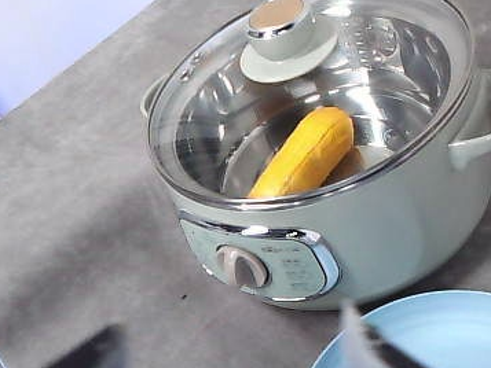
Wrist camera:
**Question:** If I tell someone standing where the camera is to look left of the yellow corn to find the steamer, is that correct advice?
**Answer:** No

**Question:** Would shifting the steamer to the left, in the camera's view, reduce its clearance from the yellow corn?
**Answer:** Yes

